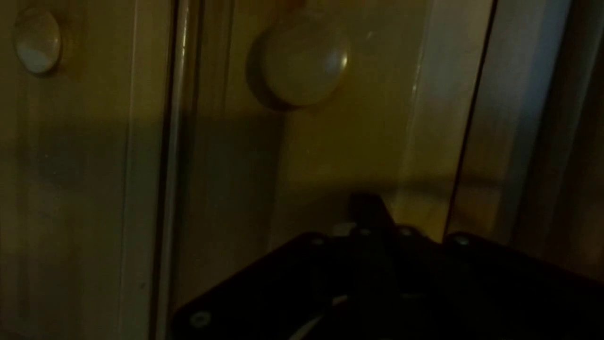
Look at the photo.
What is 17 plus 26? 43
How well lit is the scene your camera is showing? It is very dim, with much of the picture in shadow.
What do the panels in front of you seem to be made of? Probably wood
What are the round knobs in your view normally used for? Pulling doors or drawers open
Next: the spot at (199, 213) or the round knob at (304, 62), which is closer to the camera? The round knob at (304, 62)
